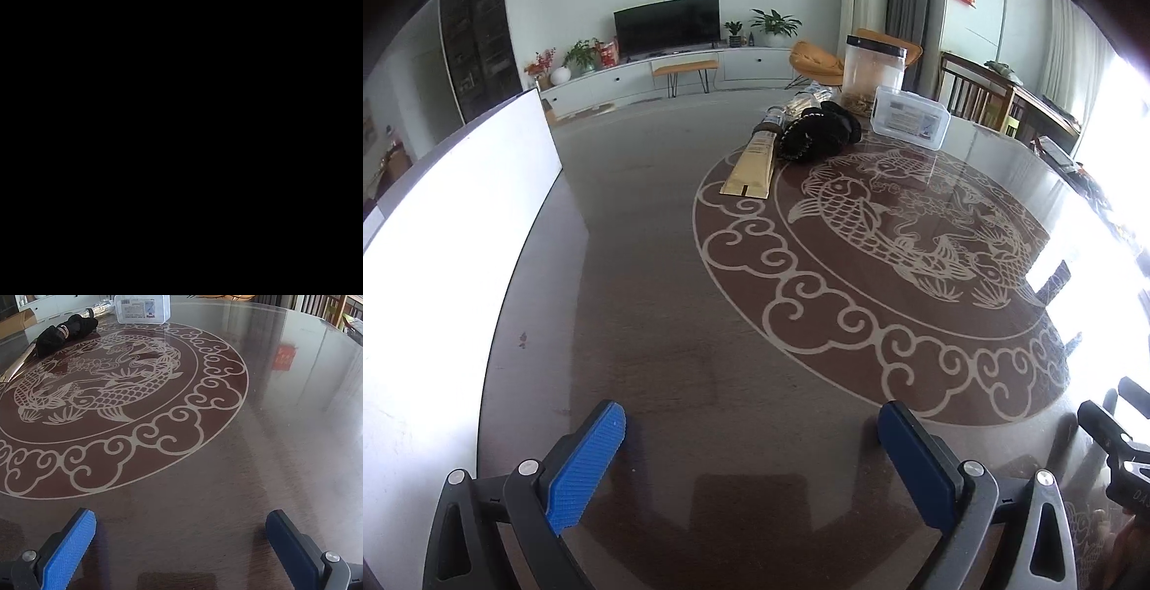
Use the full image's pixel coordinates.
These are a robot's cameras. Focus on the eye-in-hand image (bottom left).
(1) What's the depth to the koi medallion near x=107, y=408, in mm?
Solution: roughly 171 mm
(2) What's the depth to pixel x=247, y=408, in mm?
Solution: roughly 174 mm
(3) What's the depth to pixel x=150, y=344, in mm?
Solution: roughly 255 mm
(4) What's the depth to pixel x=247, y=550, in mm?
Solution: roughly 101 mm
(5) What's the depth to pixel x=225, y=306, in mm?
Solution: roughly 407 mm
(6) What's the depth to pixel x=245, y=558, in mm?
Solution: roughly 98 mm
